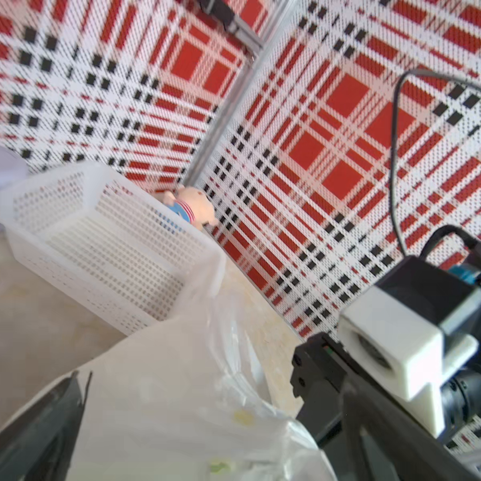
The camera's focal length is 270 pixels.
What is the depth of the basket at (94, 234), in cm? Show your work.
Actual size ≈ 25.3 cm
Opposite edges: (68, 295), (141, 189)
Size in the image = √((141 − 68)² + (295 − 189)²) = 129 px
Distance from the camera = focal length × actual size ÷ size in the image = 270 × 25.3 ÷ 129 = 53.0 cm
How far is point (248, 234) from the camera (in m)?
0.838
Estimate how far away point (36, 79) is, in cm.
45.2
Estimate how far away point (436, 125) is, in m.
0.552
